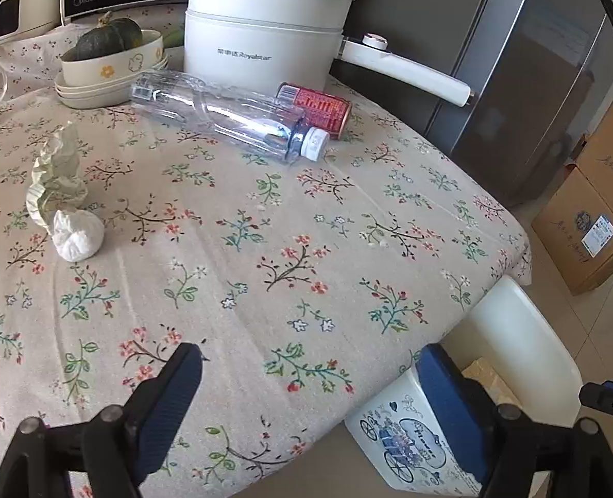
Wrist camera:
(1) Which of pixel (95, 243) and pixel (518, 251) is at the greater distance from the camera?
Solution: Pixel (518, 251)
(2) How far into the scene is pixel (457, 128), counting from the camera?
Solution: 482 millimetres
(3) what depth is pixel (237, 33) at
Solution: 297 millimetres
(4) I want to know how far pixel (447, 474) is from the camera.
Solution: 242 millimetres
